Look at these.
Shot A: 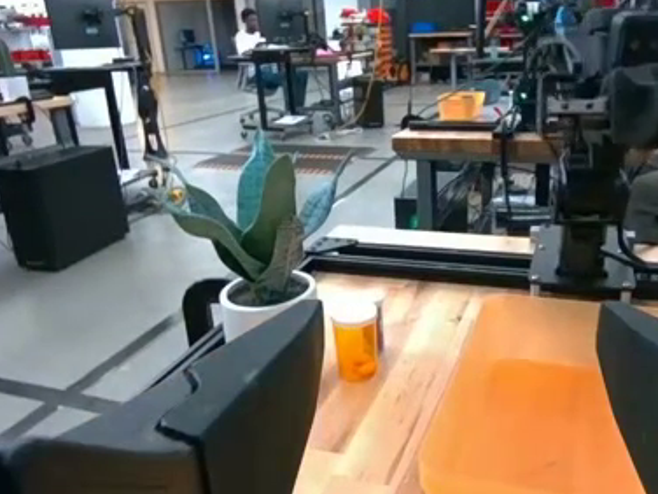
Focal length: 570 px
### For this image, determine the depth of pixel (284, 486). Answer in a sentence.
From the lens, pixel (284, 486) is about 8.8cm away.

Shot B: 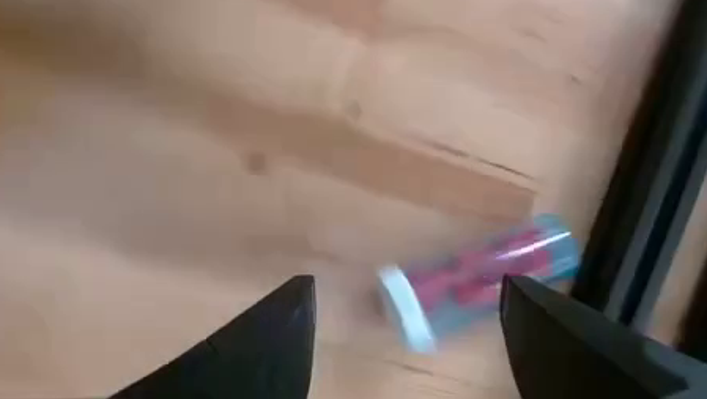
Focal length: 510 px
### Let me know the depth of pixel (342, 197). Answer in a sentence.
The estimated depth of pixel (342, 197) from the camera is 16.5cm.

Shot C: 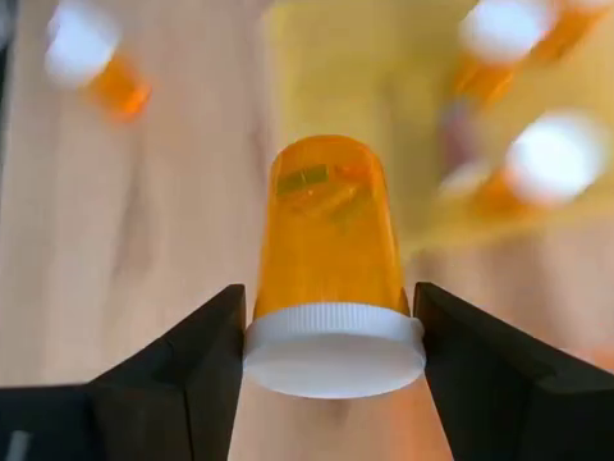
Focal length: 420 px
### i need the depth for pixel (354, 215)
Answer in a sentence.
The range from the camera to pixel (354, 215) is 10.4cm.

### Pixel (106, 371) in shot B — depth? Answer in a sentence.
The z-distance from the camera to pixel (106, 371) in shot B is 15.8cm.

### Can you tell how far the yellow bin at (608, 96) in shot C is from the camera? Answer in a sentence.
The depth of the yellow bin at (608, 96) in shot C is 28.5cm.

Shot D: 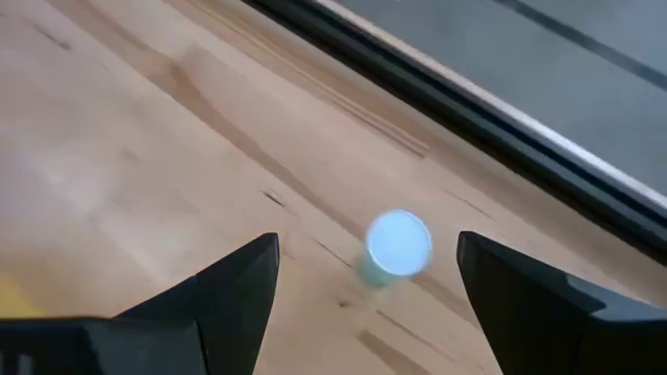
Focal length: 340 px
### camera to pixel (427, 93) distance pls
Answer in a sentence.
From where the picture was taken, pixel (427, 93) is about 20.1cm away.

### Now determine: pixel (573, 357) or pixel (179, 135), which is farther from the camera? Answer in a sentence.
Checking pixel (573, 357) against pixel (179, 135), the farther from the camera turns out to be pixel (179, 135).

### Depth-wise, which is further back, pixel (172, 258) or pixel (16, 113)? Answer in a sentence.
Of the pair pixel (172, 258) and pixel (16, 113), the one farther out is pixel (16, 113).

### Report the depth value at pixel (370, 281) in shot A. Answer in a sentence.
Pixel (370, 281) in shot A lies at roughly 80.2cm from the camera.

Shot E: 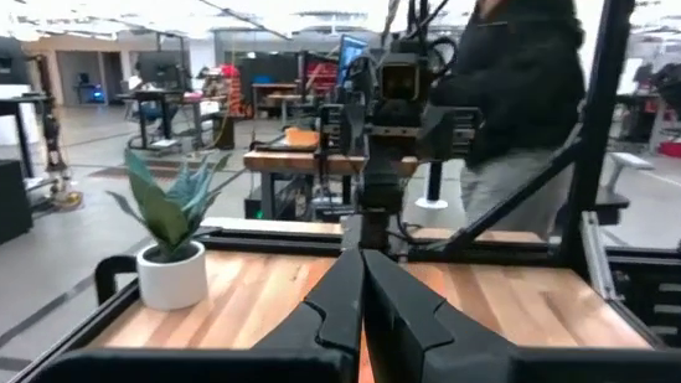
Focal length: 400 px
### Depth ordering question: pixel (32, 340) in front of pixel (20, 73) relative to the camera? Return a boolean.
true

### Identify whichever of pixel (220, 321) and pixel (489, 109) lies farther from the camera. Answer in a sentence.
Depth comparison of pixel (220, 321) and pixel (489, 109): the farther is pixel (489, 109).

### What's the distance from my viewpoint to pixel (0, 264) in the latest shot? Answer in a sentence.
The distance from the camera to pixel (0, 264) in the latest shot comes out to 269.8cm.

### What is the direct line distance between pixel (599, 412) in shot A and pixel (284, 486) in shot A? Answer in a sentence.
As the crow flies, pixel (599, 412) in shot A to pixel (284, 486) in shot A is 48.2cm.

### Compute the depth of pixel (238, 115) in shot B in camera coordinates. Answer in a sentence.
Pixel (238, 115) in shot B appears at a camera distance of 15.5cm.

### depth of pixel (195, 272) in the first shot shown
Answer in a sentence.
Pixel (195, 272) in the first shot shown has a depth from the camera of 332.0cm.

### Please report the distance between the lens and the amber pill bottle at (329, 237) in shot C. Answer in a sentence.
Along the camera's viewing axis, the amber pill bottle at (329, 237) in shot C is 9.8cm out.

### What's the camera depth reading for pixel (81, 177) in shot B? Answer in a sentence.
The camera sees pixel (81, 177) in shot B at a depth of 15.0cm.

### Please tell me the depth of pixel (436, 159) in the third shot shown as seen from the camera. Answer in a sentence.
The range from the camera to pixel (436, 159) in the third shot shown is 28.5cm.

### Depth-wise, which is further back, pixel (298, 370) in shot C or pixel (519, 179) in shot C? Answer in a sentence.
Seen from the camera, of pixel (298, 370) in shot C and pixel (519, 179) in shot C the further one is pixel (519, 179) in shot C.

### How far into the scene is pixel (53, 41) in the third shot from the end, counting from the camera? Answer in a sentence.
The camera sees pixel (53, 41) in the third shot from the end at a depth of 26.1cm.

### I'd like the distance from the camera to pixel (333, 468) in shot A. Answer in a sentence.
The camera is separated from pixel (333, 468) in shot A by 46.8cm.

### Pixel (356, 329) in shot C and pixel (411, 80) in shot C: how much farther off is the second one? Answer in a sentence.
The extra depth of pixel (411, 80) in shot C over pixel (356, 329) in shot C is 21.8cm.

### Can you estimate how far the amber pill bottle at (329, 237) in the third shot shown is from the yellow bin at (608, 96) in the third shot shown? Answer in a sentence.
The distance separating the yellow bin at (608, 96) in the third shot shown and the amber pill bottle at (329, 237) in the third shot shown is roughly 28.9cm.

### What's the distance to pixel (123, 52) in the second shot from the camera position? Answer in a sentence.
The camera depth at pixel (123, 52) in the second shot is 14.7cm.

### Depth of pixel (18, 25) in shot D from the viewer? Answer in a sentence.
The estimated depth of pixel (18, 25) in shot D from the camera is 22.8cm.

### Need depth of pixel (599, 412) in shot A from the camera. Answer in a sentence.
Looking through the camera, pixel (599, 412) in shot A is about 48.4cm away.

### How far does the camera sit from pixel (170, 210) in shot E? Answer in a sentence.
The range from the camera to pixel (170, 210) in shot E is 55.6cm.

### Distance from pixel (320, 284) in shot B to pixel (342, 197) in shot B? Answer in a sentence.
The straight-line distance between pixel (342, 197) in shot B and pixel (320, 284) in shot B is 2.9cm.

